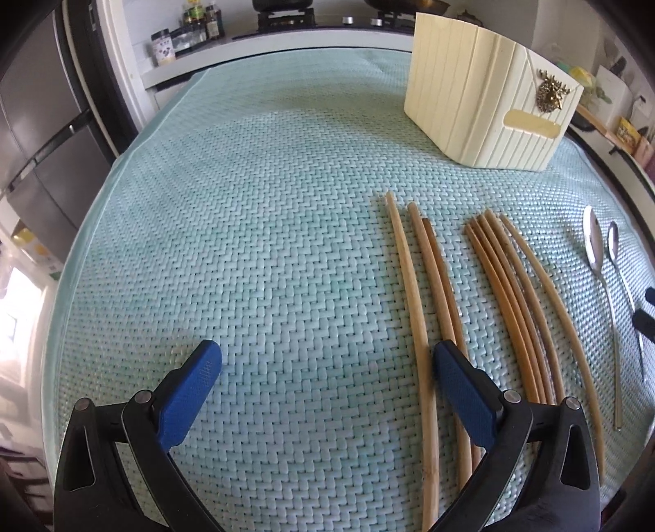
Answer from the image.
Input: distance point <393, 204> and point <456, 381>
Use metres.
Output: 0.115 metres
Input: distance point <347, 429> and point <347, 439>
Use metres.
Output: 0.005 metres
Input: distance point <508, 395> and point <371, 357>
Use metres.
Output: 0.065 metres
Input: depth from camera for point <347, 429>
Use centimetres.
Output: 9.5 centimetres
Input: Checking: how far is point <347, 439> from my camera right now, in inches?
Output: 3.7 inches
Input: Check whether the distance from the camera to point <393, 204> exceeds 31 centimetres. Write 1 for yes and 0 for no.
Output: 0
